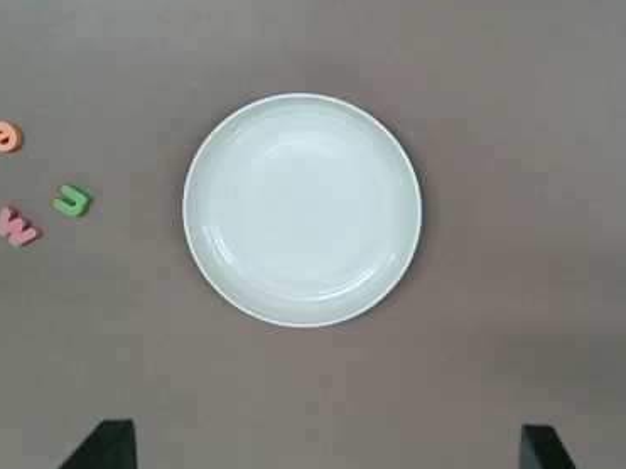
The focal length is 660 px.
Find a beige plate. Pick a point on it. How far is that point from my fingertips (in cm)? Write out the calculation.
Where the fingertips would meet: pixel (334, 439), depth ≈ 16.4 cm
Beige plate: pixel (302, 211), depth ≈ 56.4 cm
Ahead = object depth - fingertip depth = 56.4 - 16.4 = 40.0 cm
Right of the fingertips ≈ -5.3 cm
Down from the fingertips ≈ -5.1 cm
Distance = √(ahead² + right² + down²) = √(40.0² + (-5.3)² + (-5.1)²) = 40.7 cm
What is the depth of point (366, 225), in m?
0.56
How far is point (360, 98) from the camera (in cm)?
55.3
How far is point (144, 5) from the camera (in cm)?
54.2
